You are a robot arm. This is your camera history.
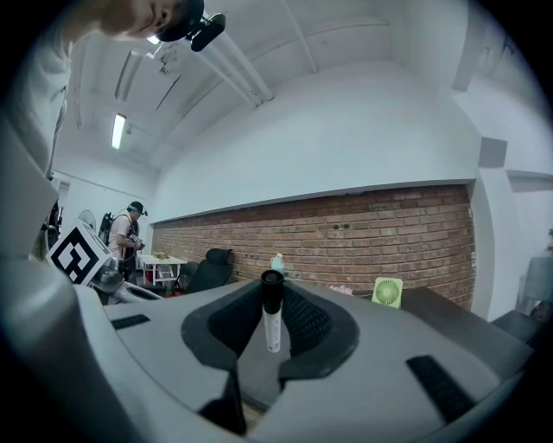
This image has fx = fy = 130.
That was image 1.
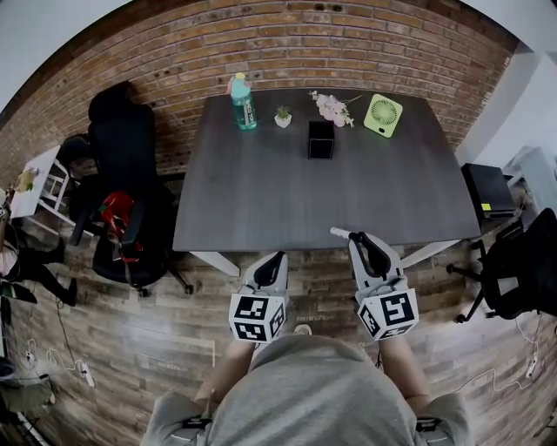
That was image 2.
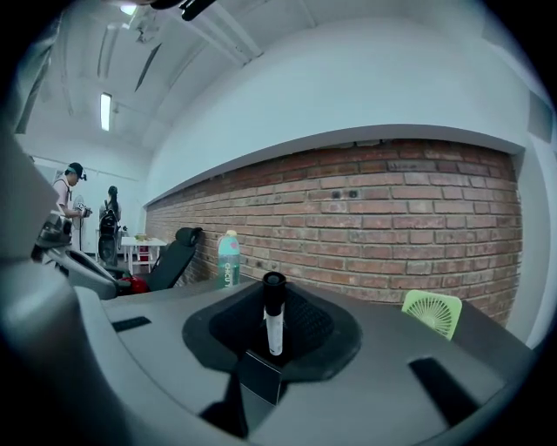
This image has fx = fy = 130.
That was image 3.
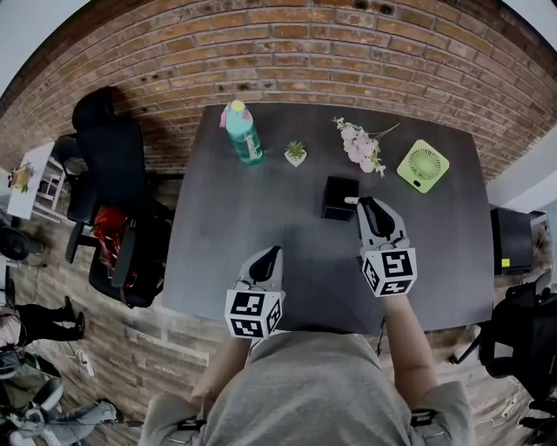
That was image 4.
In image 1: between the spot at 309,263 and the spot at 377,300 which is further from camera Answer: The spot at 309,263.
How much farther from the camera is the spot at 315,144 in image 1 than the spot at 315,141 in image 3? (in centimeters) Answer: 41cm.
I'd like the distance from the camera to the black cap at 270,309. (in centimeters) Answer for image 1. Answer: 10cm.
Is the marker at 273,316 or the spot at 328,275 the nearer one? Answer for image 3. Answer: The marker at 273,316.
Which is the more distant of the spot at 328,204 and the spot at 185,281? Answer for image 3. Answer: The spot at 185,281.
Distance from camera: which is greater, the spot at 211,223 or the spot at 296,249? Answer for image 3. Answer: The spot at 211,223.
